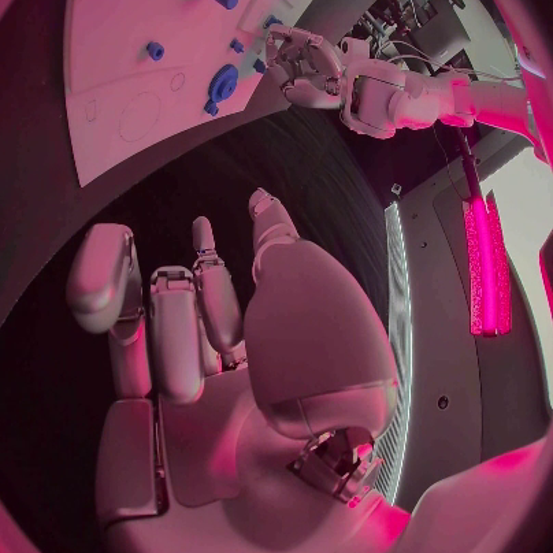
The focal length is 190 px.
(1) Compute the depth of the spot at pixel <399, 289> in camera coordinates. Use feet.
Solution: 5.6
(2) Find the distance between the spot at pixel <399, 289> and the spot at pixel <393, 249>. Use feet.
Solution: 2.0
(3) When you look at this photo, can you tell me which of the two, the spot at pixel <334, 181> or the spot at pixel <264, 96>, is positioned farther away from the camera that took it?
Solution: spot at pixel <334, 181>
